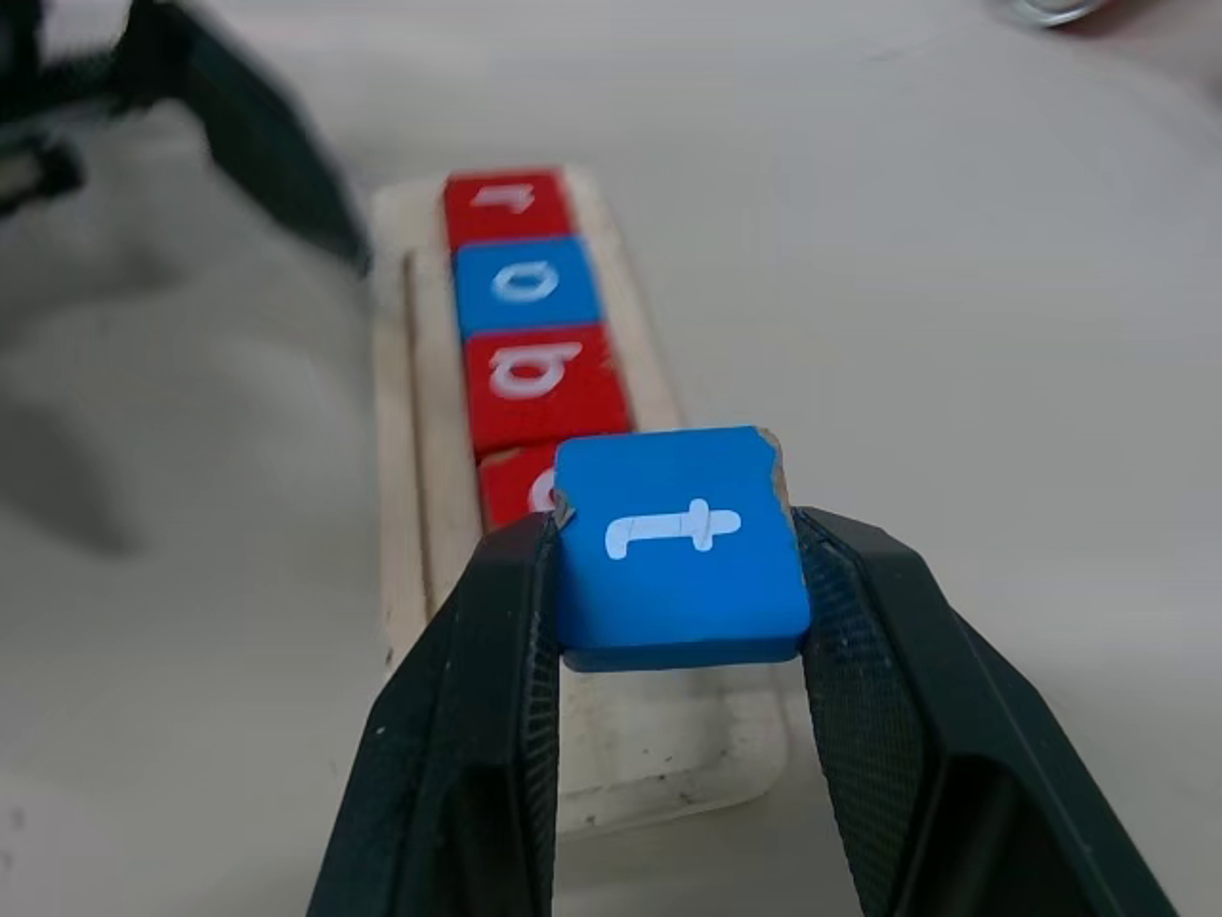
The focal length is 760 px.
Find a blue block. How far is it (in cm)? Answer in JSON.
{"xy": [680, 564], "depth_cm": 8.9}
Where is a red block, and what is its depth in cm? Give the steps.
Location: (541, 386)
Edges: (469, 397), (615, 372)
Size in pixels = sqrt((615 - 469)^2 + (397 - 372)^2) = 148 px
True size ≈ 3.0 cm
Distance from the camera = focal length * true size / size in pixels = 760 * 3.0 / 148 = 15.4 cm
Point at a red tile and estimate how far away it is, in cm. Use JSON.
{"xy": [516, 478], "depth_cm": 13.8}
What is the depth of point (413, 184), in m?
0.206
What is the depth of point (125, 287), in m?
0.184
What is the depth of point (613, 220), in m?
0.198
